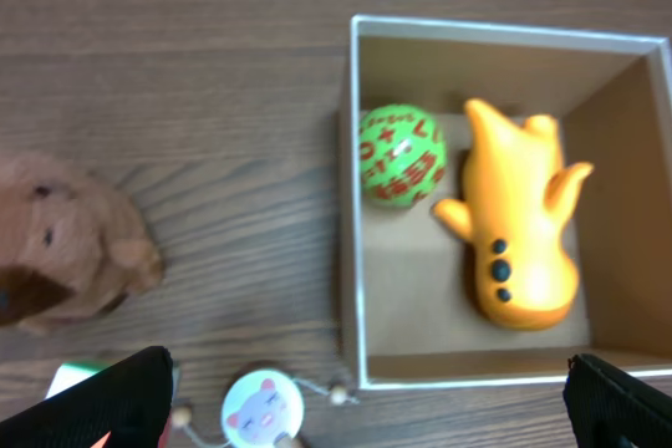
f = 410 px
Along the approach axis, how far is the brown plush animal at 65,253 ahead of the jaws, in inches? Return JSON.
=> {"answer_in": 3.3}
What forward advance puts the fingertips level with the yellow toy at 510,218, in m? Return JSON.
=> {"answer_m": 0.154}
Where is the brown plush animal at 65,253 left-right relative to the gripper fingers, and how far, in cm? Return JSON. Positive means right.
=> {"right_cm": -13.6}
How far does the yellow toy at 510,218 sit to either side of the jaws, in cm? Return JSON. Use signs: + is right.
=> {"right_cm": 8.5}
